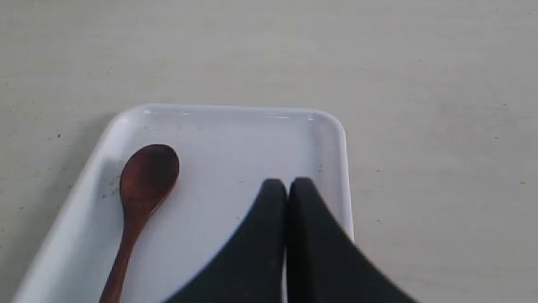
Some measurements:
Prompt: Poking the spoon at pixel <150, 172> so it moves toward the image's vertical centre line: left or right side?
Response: left

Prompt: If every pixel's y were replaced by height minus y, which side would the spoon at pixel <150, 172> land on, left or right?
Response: left

